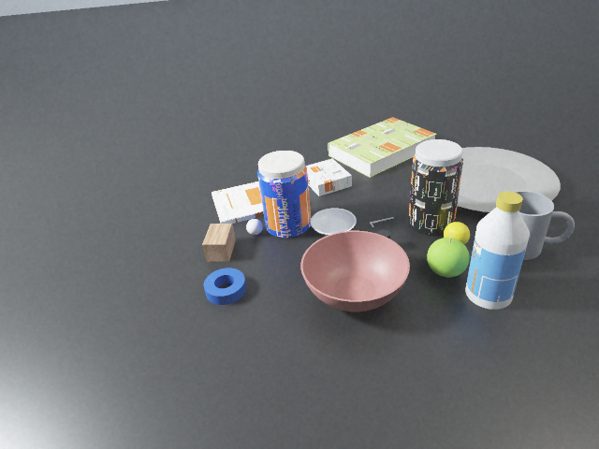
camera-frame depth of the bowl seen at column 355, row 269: 74.6 cm
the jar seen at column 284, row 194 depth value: 77.9 cm
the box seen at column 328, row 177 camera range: 95.5 cm
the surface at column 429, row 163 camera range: 73.3 cm
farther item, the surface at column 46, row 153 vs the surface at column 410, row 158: The surface at column 46, row 153
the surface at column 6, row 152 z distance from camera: 126.6 cm
